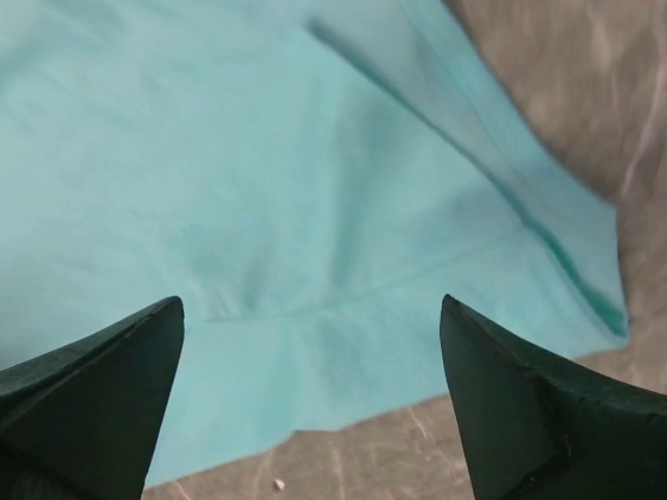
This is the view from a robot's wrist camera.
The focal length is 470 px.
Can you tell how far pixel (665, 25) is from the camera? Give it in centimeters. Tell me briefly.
Pixel (665, 25) has a depth from the camera of 17.8cm.
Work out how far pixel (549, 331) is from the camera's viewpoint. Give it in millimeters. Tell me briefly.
Pixel (549, 331) appears at a camera distance of 222mm.
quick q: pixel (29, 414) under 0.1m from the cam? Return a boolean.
True
